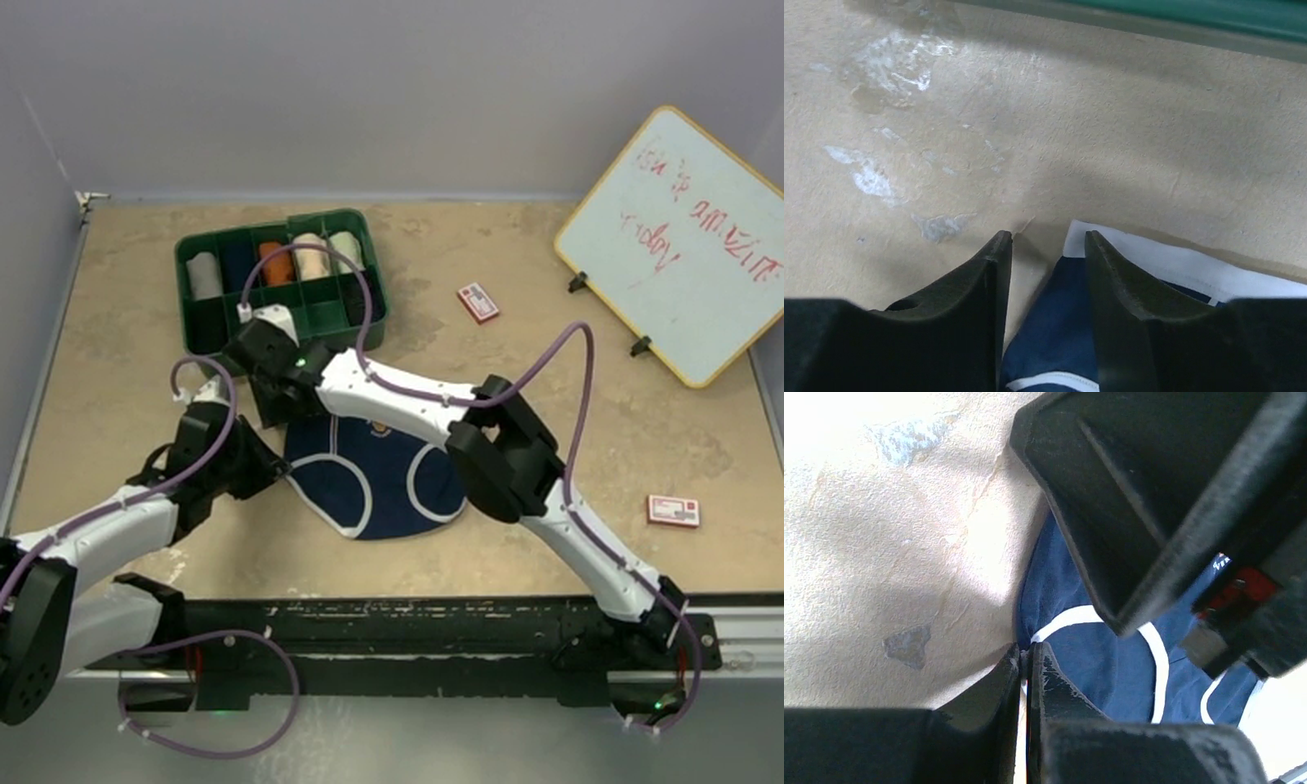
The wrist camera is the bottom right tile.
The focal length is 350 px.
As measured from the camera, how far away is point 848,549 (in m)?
0.11

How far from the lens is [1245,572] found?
0.07 metres

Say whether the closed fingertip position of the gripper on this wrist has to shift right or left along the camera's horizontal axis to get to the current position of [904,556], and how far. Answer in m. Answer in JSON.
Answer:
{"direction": "left", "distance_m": 0.042}

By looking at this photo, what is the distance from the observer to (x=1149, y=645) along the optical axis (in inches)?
7.82

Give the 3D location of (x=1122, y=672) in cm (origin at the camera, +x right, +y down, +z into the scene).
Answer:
(4.3, 4.6, 19.4)

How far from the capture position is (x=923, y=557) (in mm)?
122

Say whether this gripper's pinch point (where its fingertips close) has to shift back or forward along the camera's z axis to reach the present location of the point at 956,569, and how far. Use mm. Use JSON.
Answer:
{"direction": "back", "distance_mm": 18}

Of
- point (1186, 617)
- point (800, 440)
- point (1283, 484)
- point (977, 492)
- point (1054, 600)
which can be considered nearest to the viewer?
point (1283, 484)

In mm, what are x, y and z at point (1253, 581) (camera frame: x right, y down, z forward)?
(44, -1, 72)

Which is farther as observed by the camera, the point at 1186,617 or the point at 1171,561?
the point at 1186,617

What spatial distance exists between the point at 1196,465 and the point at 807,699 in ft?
0.43

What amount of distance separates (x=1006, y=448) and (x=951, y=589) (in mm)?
56

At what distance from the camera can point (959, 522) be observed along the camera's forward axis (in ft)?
0.41

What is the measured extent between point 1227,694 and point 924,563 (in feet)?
0.83

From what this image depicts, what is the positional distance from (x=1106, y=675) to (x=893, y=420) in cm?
14.8

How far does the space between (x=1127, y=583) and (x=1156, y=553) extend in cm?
1.0

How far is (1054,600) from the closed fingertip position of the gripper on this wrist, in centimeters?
2.4

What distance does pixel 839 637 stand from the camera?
11.3 centimetres

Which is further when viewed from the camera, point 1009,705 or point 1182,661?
point 1182,661

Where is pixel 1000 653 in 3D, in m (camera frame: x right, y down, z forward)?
(-0.019, 0.028, 0.150)

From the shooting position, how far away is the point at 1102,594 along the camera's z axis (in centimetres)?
8.4

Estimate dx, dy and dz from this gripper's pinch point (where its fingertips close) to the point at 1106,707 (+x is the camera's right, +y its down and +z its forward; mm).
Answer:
(39, 40, 44)

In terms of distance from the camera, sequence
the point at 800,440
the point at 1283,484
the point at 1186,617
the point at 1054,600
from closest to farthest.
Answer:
the point at 1283,484, the point at 800,440, the point at 1054,600, the point at 1186,617

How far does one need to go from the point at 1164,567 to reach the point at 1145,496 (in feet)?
0.06

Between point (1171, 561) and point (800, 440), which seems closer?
point (1171, 561)

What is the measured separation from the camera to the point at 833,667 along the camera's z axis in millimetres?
114

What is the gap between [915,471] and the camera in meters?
0.11
